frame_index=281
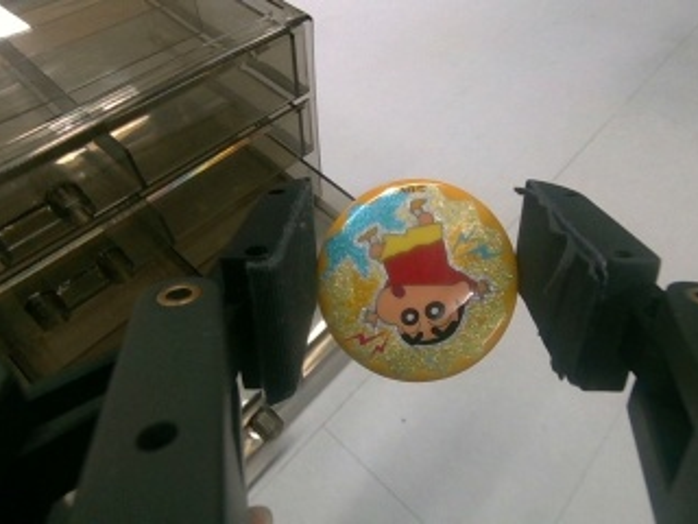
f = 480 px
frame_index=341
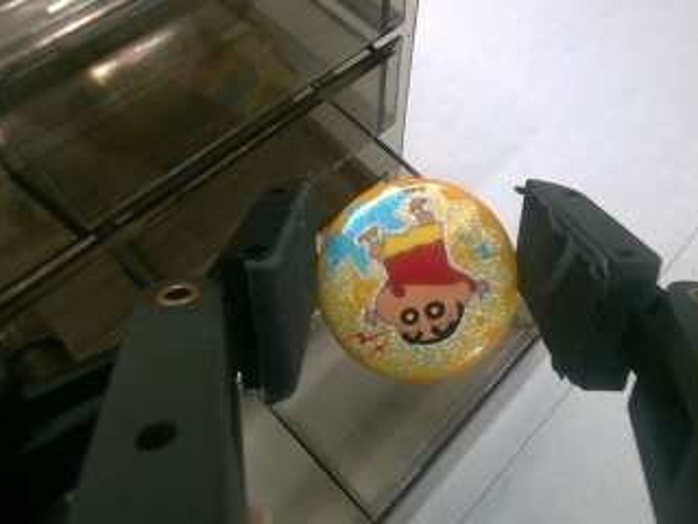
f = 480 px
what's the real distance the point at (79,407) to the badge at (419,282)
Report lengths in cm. 5.9 cm
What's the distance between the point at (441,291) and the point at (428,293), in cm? 0.3 cm
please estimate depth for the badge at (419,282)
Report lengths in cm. 9.3 cm
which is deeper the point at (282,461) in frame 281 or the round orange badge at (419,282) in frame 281 the point at (282,461) in frame 281
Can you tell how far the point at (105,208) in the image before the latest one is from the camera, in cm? 16.3 cm
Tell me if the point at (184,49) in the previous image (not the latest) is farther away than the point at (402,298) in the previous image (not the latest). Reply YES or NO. YES
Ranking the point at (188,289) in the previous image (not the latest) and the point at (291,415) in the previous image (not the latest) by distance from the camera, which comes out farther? the point at (291,415) in the previous image (not the latest)
